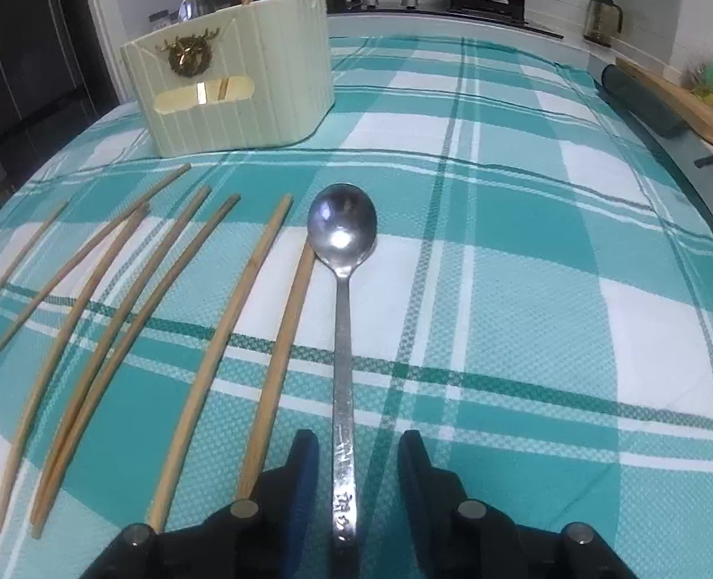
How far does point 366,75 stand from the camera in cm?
40.8

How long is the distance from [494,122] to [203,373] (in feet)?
1.041

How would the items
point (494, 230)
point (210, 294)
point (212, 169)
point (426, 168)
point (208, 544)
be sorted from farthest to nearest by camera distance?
point (212, 169) → point (426, 168) → point (494, 230) → point (210, 294) → point (208, 544)

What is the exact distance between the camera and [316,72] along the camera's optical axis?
0.269 meters

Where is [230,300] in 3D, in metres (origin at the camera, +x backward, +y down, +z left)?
(-0.166, 0.004, 0.060)

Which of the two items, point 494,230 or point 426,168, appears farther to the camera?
point 426,168

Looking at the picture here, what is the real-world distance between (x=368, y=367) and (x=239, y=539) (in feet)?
0.292

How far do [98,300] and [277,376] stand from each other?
0.133 m

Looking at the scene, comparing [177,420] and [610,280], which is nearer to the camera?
[177,420]

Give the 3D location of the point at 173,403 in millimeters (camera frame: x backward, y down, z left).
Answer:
(-134, 46, 78)

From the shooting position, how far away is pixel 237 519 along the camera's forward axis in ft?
0.215

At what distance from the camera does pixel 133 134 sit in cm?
37.1

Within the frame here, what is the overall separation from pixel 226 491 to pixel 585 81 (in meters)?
0.744

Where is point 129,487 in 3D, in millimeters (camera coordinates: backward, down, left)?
(-109, 75, 92)

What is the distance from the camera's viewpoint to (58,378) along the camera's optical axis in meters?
0.143

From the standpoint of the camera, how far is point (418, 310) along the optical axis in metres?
0.159

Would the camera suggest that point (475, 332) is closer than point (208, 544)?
No

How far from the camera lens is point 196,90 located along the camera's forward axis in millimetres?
240

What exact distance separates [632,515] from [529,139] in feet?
0.958

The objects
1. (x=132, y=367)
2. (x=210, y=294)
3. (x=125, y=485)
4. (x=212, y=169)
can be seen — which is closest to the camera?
(x=125, y=485)

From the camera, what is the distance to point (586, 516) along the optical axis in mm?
92

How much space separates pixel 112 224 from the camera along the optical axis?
23.0cm

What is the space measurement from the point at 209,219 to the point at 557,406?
0.216 m
